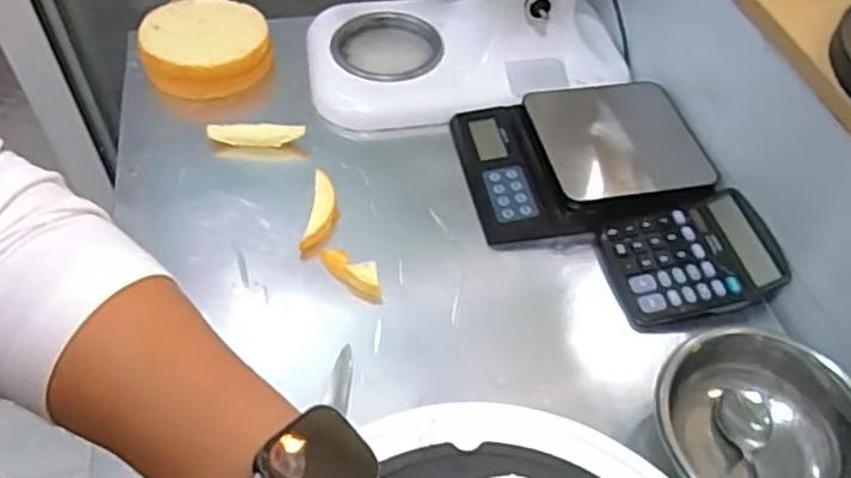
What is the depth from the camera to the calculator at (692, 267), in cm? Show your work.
Edges: (610, 286), (774, 236)
Real size across the view ≈ 15.9 cm
Apparent size = √((774 - 610)² + (286 - 236)²) = 171 px
Focal length ≈ 690 px
Distance = focal length × real size / apparent size = 690 × 15.9 / 171 = 64.2 cm
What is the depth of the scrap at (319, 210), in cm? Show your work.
Edges: (324, 170), (302, 259)
Real size across the view ≈ 8.9 cm
Apparent size = √((324 - 302)² + (259 - 170)²) = 92 px
Distance = focal length × real size / apparent size = 690 × 8.9 / 92 = 66.8 cm
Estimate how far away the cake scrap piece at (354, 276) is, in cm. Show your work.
Edges: (320, 251), (381, 303)
Real size across the view ≈ 7.4 cm
Apparent size = √((381 - 320)² + (303 - 251)²) = 80 px
Distance = focal length × real size / apparent size = 690 × 7.4 / 80 = 63.8 cm
